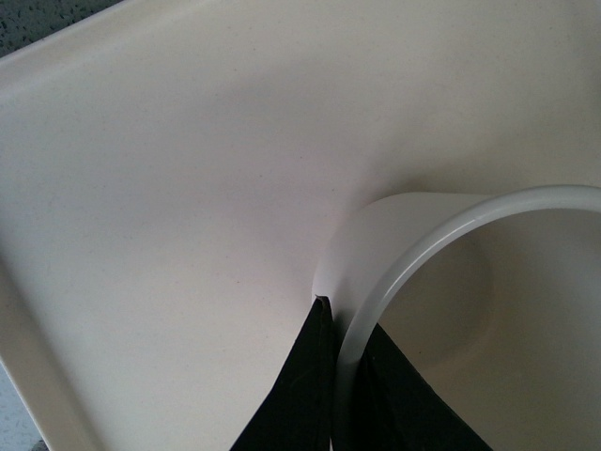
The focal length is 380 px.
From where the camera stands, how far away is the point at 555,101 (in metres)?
0.158

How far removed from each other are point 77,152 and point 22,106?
0.029 m

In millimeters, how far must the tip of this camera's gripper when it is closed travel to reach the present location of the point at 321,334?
22

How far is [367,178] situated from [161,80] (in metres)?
0.095

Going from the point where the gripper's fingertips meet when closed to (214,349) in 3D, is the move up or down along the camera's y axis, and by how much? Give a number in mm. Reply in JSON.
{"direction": "down", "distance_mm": 30}

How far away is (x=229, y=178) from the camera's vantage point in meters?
0.159

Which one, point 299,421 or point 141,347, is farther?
point 141,347

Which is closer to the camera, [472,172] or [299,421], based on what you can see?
[299,421]

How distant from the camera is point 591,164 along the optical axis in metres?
0.160

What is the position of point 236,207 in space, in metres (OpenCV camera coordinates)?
(-0.027, -0.010, 0.159)

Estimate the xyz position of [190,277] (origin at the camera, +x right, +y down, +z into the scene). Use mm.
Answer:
(-47, 20, 161)

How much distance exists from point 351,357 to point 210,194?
0.105 m

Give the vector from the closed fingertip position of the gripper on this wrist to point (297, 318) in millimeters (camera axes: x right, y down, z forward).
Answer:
(-10, 17, 60)

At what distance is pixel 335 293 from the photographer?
0.098 meters

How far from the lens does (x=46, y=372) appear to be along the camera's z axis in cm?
16.2

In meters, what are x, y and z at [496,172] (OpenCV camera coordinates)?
(0.084, -0.025, 0.160)

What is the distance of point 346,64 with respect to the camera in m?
0.156

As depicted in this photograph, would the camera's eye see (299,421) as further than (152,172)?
No

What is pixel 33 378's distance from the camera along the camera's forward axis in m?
0.162

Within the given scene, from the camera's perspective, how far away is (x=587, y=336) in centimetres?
11.9

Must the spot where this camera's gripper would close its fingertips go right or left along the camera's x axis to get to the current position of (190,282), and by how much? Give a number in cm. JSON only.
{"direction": "left", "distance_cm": 5.6}

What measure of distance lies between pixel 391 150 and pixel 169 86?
0.317 ft

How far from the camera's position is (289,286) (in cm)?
16.1

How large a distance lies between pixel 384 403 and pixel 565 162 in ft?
0.494

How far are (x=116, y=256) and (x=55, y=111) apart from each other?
0.066 metres
